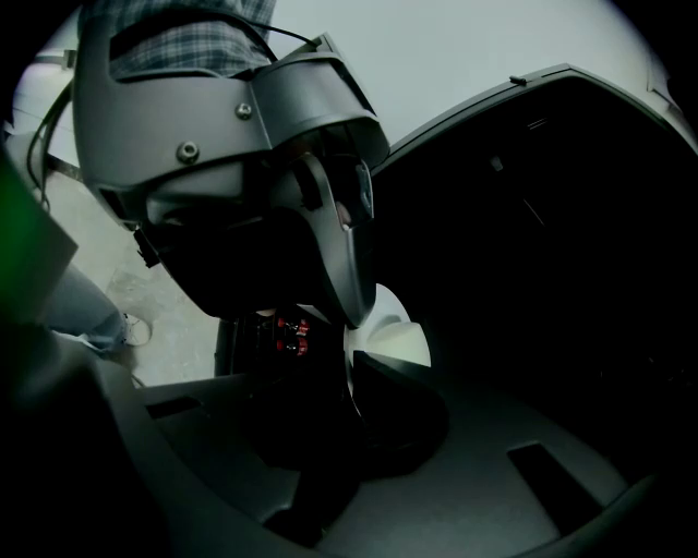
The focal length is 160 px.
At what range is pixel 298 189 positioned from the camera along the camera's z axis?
0.075 meters

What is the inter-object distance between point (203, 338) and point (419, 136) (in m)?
0.783

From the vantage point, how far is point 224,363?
45.7 centimetres

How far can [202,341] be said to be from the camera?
0.457m

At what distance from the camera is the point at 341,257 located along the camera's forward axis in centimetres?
9.0

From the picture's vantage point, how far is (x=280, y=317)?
468 millimetres

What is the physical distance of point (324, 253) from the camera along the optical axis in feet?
0.292

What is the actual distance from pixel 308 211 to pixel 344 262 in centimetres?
3.3

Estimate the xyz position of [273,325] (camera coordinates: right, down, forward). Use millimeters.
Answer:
(-230, 155, 460)

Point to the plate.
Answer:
(394, 340)

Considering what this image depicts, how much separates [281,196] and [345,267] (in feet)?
0.166

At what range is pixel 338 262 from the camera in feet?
0.299

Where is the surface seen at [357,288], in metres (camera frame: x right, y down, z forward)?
(0.005, 0.009, 0.098)

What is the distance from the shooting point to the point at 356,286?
0.320 feet
